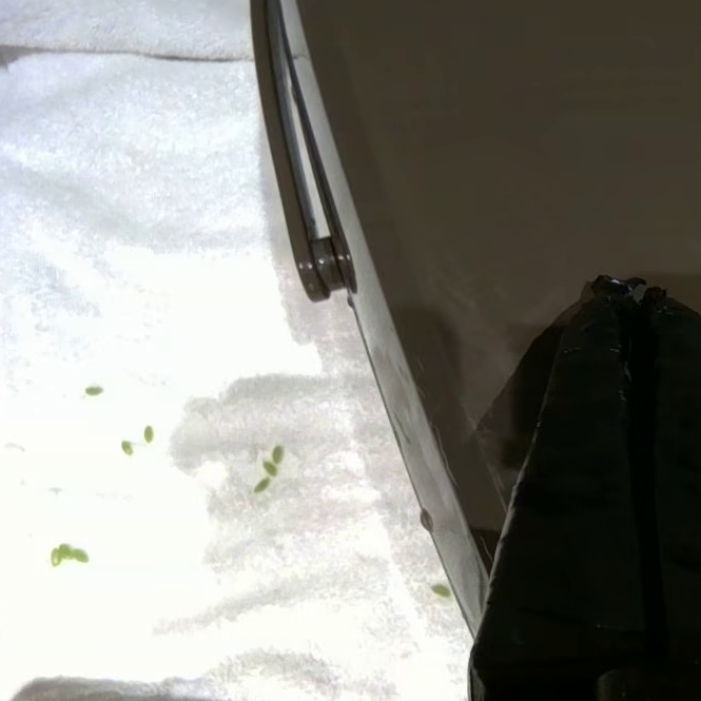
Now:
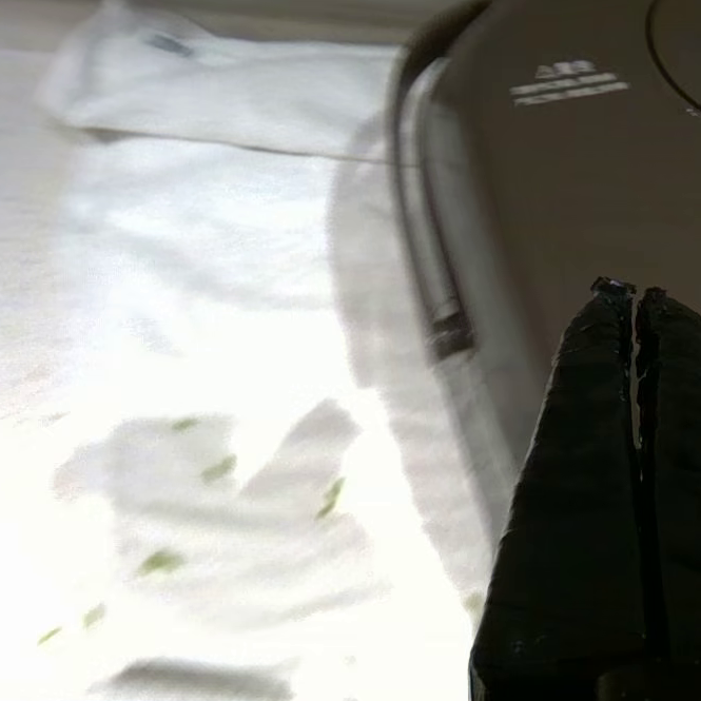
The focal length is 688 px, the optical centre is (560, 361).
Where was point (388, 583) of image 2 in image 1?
[337, 567]
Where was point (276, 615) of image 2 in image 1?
[208, 608]
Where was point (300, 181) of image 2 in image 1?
[224, 93]
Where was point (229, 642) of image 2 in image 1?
[154, 641]
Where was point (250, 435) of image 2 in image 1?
[174, 399]
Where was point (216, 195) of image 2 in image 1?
[126, 117]
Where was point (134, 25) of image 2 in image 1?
out of view
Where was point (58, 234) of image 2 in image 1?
out of view
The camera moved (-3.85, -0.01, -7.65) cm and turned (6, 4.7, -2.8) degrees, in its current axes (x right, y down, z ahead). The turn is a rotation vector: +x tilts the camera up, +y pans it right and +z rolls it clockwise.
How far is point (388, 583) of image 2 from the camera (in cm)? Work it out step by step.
Match in image 1: (337, 567)
Lens distortion: small
Without the rotation = (337, 567) rotated by (-6, -4.7, 2.8) degrees = (250, 643)
Shift in x = 250 - 388 = -138 px
Pixels from centre = 250 - 560 = -310 px
Depth = (focal length * move right - pixels from centre * move ahead) / shift = (688 * (-3.85) - (-310) * (-7.65)) / (-138) = (-2648.8 - 2371.5) / (-138) = -5020.3 / (-138) = 36.4 cm
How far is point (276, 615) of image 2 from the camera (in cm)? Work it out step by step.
Match in image 1: (208, 608)
Lens distortion: small
Without the rotation = (208, 608) rotated by (-6, -4.7, 2.8) degrees = (100, 687)
Shift in x = 100 - 276 = -176 px
Pixels from centre = 100 - 560 = -460 px
Depth = (focal length * move right - pixels from centre * move ahead) / shift = (688 * (-3.85) - (-460) * (-7.65)) / (-176) = (-2648.8 - 3519) / (-176) = -6167.8 / (-176) = 35.0 cm
